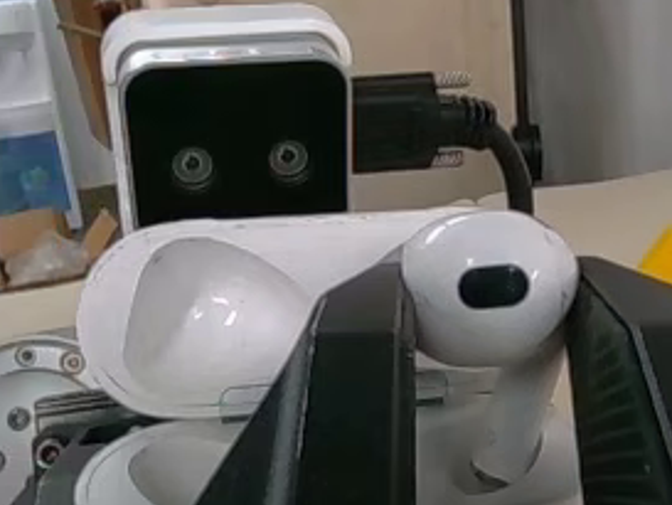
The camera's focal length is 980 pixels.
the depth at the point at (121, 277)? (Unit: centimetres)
13.9 cm
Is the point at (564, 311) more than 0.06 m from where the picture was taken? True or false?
true
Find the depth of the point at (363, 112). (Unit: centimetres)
20.4 cm
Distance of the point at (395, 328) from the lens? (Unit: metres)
0.077 m
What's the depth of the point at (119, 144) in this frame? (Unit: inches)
7.4 in
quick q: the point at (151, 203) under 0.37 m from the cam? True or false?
true
